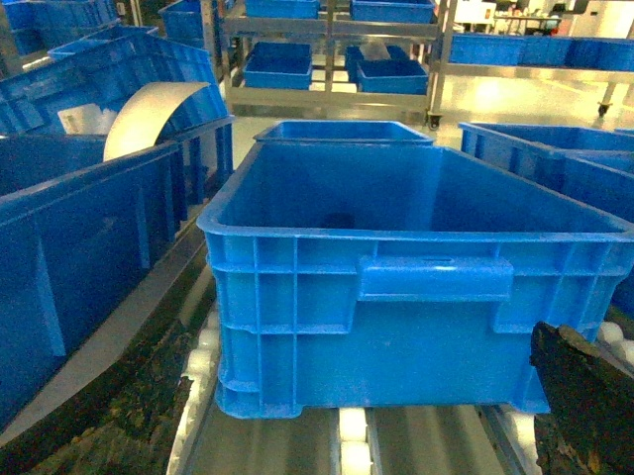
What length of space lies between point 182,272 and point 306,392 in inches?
10.65

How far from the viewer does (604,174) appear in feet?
1.738

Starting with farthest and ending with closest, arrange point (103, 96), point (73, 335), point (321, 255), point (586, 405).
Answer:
point (103, 96), point (73, 335), point (321, 255), point (586, 405)

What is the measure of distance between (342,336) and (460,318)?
87mm

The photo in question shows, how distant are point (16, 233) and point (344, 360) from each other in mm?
264

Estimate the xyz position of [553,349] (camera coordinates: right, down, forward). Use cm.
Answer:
(5.3, 2.4, 9.3)

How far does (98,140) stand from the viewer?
1.992 ft

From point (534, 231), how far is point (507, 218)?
54 millimetres

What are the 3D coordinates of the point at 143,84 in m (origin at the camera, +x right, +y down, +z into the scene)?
(-0.291, -0.261, 0.635)

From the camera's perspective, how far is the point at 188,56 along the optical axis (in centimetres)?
82.3

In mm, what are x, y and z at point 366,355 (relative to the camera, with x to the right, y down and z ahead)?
(30, 83, 304)

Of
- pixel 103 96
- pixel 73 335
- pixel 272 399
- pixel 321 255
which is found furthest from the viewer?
pixel 103 96

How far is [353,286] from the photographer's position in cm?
27.3

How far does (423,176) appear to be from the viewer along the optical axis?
662 millimetres

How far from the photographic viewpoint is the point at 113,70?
62.0 centimetres

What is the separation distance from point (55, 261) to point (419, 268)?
1.010 feet

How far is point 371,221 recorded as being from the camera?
685 millimetres

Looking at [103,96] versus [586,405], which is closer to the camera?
[586,405]

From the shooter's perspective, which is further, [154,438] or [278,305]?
[278,305]

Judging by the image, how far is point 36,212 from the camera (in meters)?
0.313

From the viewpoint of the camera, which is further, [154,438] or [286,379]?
[286,379]

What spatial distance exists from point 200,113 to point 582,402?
2.787 ft

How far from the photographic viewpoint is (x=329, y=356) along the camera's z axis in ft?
0.990
